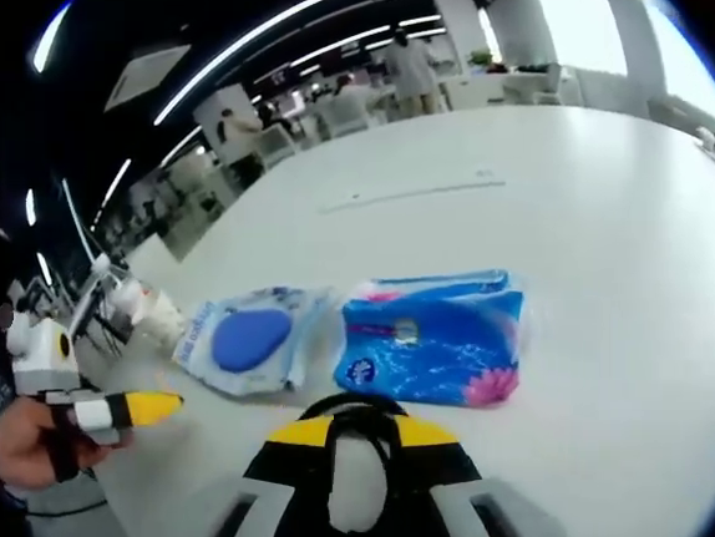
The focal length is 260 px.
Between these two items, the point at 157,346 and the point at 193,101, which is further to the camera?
the point at 193,101

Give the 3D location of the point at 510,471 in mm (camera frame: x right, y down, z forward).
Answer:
(85, 109, 94)

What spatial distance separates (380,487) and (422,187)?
36.0 centimetres

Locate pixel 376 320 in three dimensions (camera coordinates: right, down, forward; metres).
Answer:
(0.014, 0.037, 0.186)

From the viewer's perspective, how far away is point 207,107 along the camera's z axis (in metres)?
2.803

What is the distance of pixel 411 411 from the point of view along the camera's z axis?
147mm

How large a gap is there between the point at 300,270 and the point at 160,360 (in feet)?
0.877

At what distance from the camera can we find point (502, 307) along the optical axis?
148 mm

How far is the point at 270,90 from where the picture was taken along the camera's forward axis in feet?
9.124

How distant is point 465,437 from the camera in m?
0.121

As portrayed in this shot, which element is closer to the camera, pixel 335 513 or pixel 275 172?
pixel 335 513

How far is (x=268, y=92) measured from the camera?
280.8cm

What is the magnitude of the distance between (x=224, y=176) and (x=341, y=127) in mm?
1877

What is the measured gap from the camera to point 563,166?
28.9cm

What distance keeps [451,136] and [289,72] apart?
3215 mm

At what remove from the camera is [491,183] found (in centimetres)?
31.2

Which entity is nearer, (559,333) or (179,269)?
(559,333)
